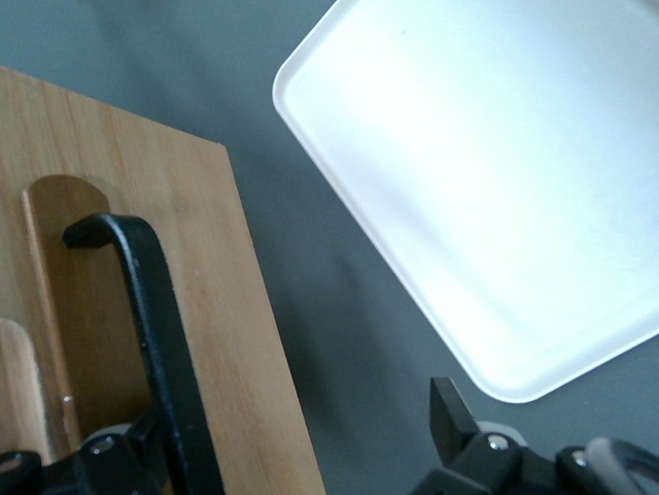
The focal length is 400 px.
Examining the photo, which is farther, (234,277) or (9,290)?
(234,277)

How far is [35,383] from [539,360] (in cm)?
32.5

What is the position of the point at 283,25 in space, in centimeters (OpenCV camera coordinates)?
(-5.3, -23.3, 41.1)

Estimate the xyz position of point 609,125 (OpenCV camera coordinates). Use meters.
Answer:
(0.203, -0.091, 0.290)

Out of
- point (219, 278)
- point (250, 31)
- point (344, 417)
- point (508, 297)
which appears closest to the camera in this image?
point (219, 278)

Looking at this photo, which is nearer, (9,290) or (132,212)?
(9,290)

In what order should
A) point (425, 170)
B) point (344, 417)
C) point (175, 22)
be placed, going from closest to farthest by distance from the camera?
point (425, 170) < point (344, 417) < point (175, 22)

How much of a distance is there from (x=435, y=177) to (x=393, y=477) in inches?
11.12

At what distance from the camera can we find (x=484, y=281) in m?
0.332

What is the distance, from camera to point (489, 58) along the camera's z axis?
0.325 metres

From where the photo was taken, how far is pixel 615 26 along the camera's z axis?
0.287 metres

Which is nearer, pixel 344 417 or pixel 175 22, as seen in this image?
pixel 344 417

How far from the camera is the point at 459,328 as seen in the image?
34.2cm

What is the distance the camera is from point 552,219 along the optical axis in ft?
1.012

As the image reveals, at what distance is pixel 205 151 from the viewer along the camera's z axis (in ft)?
0.829

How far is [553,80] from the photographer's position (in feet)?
1.001

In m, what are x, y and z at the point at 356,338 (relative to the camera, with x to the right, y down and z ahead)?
(0.022, 0.089, 0.388)

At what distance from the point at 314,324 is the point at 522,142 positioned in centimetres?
25.4

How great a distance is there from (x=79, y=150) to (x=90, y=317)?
0.080 m

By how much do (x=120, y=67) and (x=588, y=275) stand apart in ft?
1.928

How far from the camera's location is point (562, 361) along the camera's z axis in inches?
12.12

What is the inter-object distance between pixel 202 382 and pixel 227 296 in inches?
1.98

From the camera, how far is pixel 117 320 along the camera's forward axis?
15.5cm
